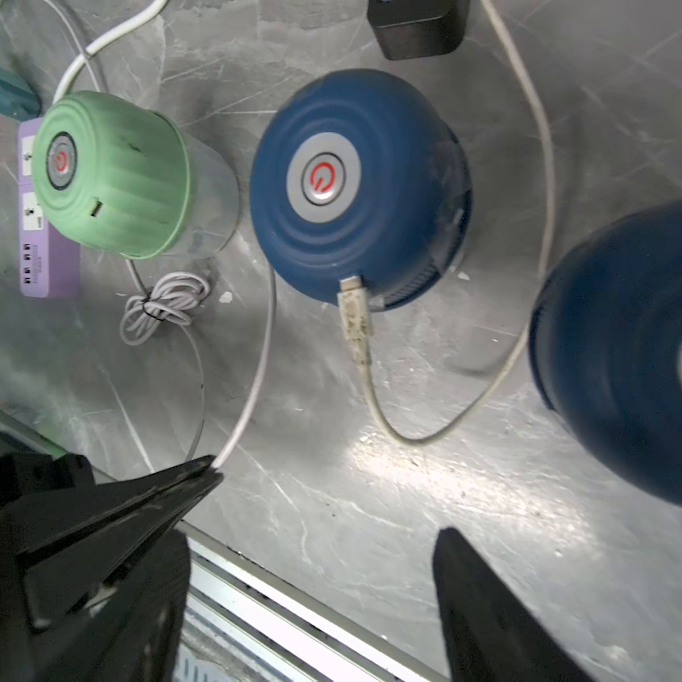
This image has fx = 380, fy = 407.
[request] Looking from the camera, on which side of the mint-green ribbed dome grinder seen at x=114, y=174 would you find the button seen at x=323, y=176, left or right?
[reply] right
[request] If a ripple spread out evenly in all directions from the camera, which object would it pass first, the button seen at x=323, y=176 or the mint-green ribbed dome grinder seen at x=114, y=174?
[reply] the button
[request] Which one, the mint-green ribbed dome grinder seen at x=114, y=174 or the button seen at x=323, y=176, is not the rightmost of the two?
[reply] the mint-green ribbed dome grinder
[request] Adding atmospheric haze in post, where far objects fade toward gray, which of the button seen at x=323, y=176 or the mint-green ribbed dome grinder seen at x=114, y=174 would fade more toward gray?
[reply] the mint-green ribbed dome grinder
